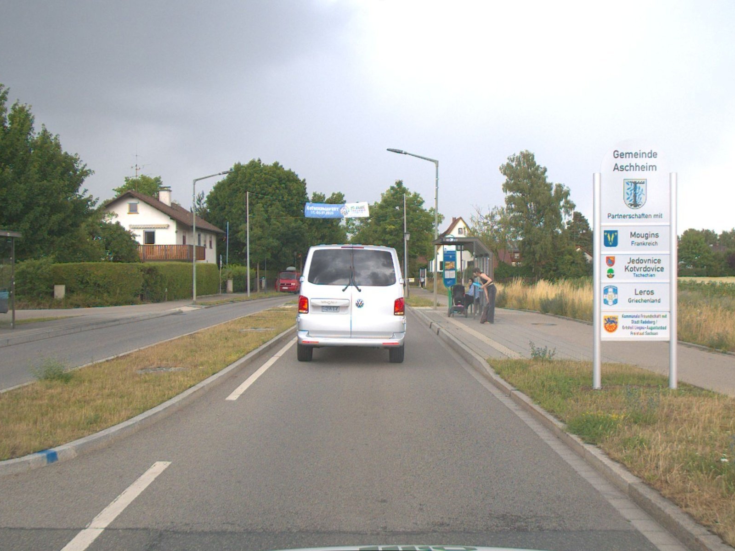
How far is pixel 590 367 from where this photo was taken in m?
10.8

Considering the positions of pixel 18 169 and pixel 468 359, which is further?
pixel 18 169

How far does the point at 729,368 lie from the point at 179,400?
842 cm

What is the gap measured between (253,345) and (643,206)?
26.4 ft

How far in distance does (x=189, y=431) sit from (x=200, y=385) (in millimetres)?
2227

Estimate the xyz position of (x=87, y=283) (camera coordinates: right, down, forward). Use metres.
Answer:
(-13.94, 0.39, 37.23)

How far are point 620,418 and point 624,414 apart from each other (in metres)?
0.19

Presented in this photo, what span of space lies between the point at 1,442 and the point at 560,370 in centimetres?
724

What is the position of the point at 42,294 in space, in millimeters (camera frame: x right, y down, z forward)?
(-15401, 845, 35445)

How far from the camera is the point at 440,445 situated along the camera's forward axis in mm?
6716

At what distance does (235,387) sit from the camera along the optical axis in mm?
9864

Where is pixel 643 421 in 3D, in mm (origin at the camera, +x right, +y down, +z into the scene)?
(2552, 1283, 6821)

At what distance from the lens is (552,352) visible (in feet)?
44.3

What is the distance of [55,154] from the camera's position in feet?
74.8

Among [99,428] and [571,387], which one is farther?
[571,387]

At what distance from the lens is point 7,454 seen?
583 cm

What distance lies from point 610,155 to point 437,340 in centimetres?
945

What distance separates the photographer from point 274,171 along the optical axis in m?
78.4

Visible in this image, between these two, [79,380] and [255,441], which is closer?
[255,441]

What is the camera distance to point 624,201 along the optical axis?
9.02 metres

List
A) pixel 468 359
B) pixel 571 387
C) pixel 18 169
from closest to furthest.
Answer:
pixel 571 387
pixel 468 359
pixel 18 169

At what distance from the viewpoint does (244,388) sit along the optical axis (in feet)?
32.2

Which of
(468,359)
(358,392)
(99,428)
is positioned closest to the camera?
(99,428)
